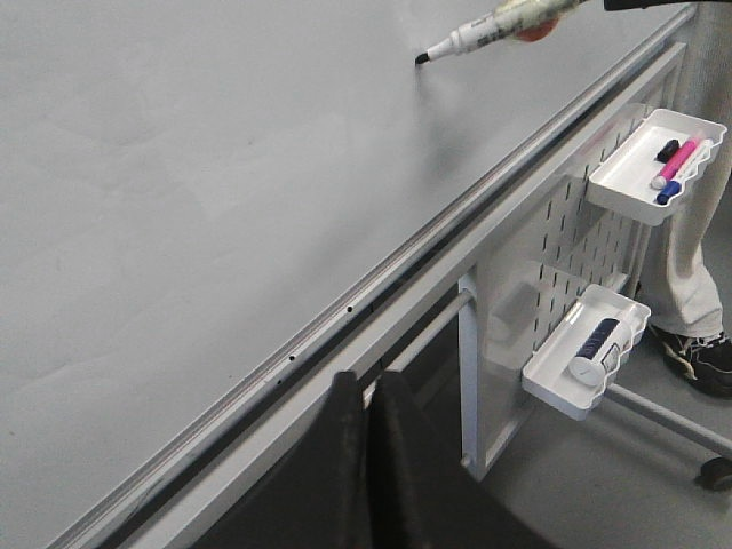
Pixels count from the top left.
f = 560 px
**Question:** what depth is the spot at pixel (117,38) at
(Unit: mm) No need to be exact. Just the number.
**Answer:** 184

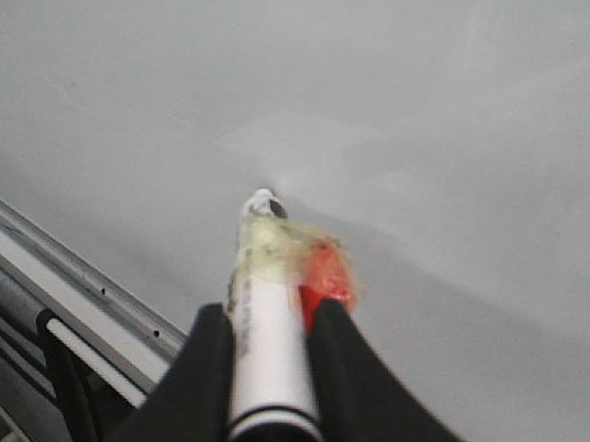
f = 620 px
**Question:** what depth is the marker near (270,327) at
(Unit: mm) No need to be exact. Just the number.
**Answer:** 101

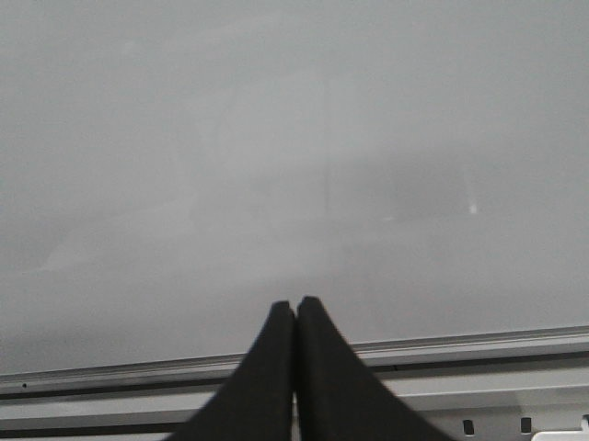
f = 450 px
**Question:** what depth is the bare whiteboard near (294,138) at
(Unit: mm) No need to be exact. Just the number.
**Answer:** 217

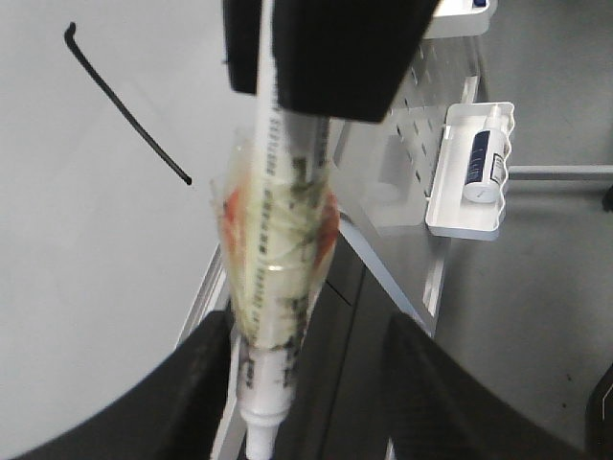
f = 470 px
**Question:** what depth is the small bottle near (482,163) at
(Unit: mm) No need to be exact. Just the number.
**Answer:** 574

